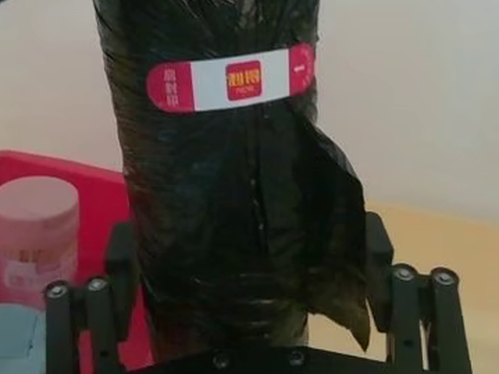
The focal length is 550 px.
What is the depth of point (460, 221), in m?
0.37
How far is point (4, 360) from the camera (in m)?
0.21
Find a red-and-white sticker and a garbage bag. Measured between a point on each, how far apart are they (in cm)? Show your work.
Red-and-white sticker: pixel (224, 84), depth ≈ 10.2 cm
Garbage bag: pixel (248, 199), depth ≈ 11.5 cm
Offset in the image plane ≈ 2.4 cm
Depth offset = 11.5 - 10.2 = 1.3 cm
Distance = sqrt(offset in the image plane^2 + depth offset^2) = sqrt(2.4^2 + 1.3^2) = 2.7 cm
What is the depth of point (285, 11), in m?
0.10
